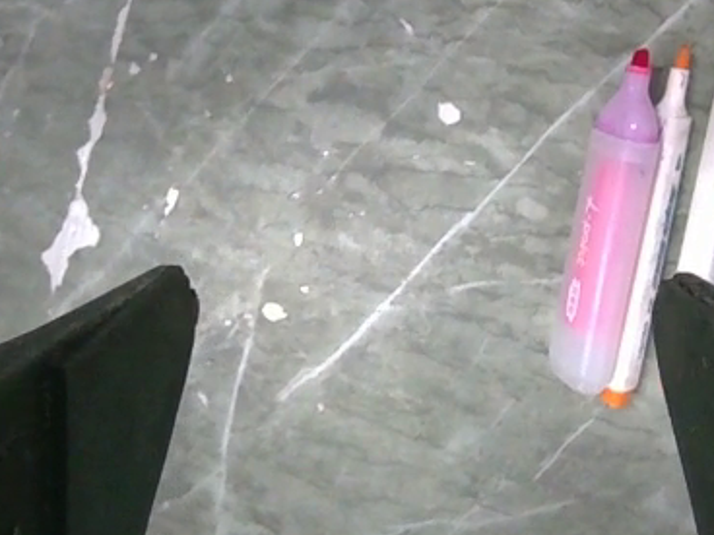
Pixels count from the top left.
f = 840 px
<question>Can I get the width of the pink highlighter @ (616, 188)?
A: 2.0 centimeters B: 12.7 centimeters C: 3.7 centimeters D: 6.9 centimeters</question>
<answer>A</answer>
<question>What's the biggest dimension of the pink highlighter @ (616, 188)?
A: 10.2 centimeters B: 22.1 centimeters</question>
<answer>A</answer>
